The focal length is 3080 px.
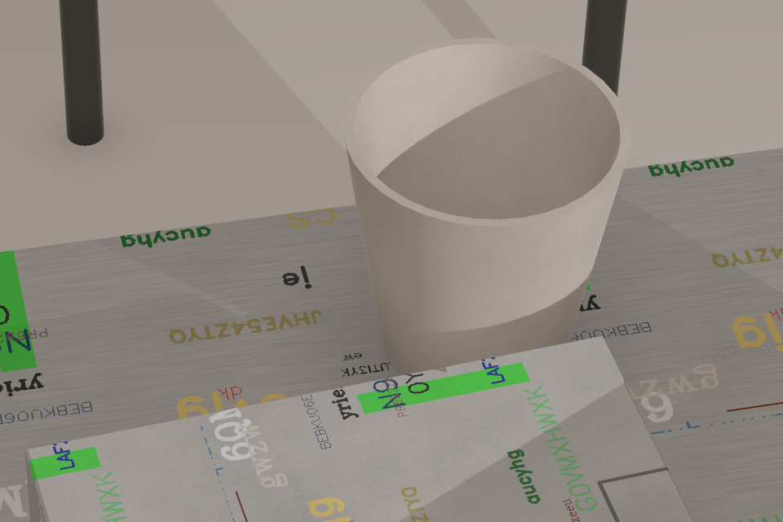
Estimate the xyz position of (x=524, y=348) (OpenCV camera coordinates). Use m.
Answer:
(0.040, 0.027, 0.934)

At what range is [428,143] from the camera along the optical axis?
958 millimetres

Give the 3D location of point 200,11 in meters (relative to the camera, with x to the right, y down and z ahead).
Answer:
(-0.151, -0.197, 2.427)

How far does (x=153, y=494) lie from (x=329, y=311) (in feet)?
0.539

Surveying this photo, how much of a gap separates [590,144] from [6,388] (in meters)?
0.195

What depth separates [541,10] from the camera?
8.004 ft

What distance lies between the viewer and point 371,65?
2.384 meters

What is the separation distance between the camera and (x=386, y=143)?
0.945 m

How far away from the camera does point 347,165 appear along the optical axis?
90.50 inches

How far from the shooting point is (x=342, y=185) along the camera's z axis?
7.489ft

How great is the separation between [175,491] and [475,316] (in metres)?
0.130

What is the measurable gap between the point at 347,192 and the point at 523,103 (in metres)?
1.327

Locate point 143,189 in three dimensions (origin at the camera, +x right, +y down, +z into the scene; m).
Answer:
(-0.183, -0.053, 2.273)

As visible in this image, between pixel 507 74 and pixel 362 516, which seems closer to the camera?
pixel 362 516

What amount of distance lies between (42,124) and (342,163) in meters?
0.230

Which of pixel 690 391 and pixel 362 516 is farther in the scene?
pixel 690 391

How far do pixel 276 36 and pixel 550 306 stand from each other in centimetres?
150.2

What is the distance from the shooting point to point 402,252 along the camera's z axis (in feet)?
2.974

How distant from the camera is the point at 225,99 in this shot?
2350 mm

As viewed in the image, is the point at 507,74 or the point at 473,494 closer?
the point at 473,494

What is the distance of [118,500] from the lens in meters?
0.826
